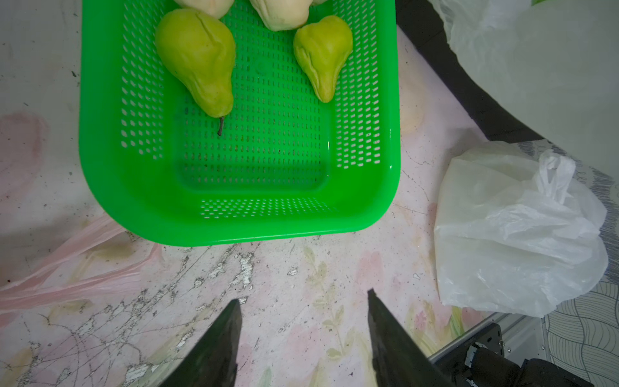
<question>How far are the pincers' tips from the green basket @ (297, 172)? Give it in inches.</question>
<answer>8.2</answer>
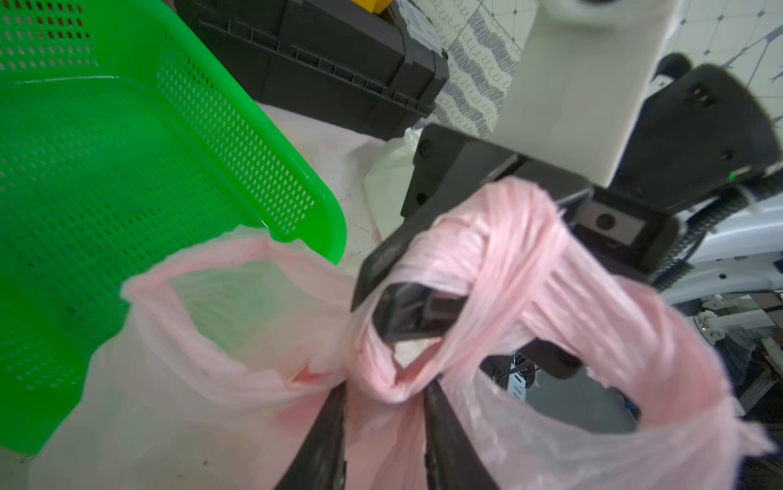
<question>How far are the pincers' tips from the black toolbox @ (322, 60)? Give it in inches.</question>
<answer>17.2</answer>
